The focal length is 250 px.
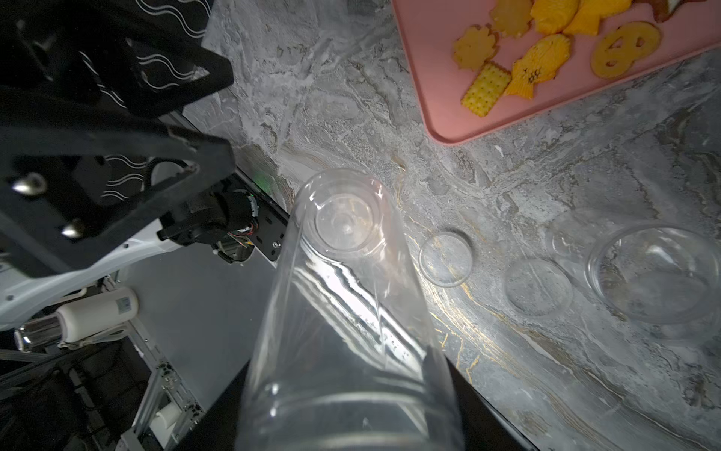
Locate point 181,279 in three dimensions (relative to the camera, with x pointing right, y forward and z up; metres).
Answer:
(-0.375, 0.563, -0.123)

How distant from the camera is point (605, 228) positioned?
26.0 cm

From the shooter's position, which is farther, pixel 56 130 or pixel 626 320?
pixel 626 320

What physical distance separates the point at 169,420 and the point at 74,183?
2.634 feet

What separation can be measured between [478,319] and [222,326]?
484mm

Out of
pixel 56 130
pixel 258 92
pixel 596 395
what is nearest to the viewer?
pixel 56 130

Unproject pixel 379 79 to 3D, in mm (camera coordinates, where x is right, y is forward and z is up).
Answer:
(40, 340, 178)

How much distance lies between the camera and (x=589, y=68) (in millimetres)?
250

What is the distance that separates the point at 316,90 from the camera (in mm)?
381

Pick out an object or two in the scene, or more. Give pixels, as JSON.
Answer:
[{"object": "clear jar", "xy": [342, 292]}]

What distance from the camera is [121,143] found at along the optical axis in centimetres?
9.2

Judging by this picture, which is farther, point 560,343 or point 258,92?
point 258,92

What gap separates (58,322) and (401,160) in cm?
77.8

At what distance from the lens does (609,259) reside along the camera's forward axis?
262 mm

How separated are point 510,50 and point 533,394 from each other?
372 millimetres

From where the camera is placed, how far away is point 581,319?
27.7cm

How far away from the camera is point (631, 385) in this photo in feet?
0.87

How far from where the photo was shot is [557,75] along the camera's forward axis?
0.856 ft
